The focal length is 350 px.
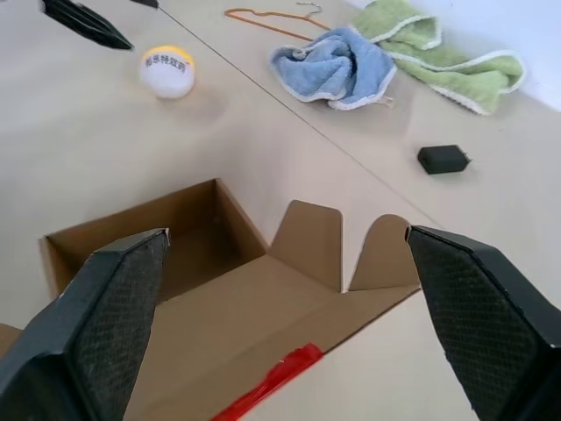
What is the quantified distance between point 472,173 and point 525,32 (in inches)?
11.58

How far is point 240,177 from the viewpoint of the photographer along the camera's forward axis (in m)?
0.38

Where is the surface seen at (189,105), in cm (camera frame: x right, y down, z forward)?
(-11.4, -13.7, 45.3)

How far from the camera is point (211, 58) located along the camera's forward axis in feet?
1.76

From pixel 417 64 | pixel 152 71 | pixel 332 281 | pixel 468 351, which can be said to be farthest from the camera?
pixel 417 64

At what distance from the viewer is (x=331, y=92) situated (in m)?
0.46

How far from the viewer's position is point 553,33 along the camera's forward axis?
1.667ft

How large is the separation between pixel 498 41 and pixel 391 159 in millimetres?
341

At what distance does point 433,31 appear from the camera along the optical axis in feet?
1.90

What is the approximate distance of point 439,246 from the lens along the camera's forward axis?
0.281 feet

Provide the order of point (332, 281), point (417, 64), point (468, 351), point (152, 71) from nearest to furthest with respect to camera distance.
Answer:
point (468, 351) < point (332, 281) < point (152, 71) < point (417, 64)

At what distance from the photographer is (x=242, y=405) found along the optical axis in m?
0.10

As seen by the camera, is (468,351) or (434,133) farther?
(434,133)

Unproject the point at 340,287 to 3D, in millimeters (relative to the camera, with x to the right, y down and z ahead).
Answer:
(38, 46, 204)

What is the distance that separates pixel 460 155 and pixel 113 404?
1.456 feet

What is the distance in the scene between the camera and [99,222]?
262 millimetres

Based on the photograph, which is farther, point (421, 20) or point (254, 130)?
point (421, 20)

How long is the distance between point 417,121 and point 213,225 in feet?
1.10

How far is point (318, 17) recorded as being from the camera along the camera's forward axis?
675mm

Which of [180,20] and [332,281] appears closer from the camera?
[332,281]

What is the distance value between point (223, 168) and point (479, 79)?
428mm

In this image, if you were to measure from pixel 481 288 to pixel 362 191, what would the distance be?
0.33 metres

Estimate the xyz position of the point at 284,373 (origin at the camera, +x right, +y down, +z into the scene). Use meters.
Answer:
(0.003, 0.049, 0.102)
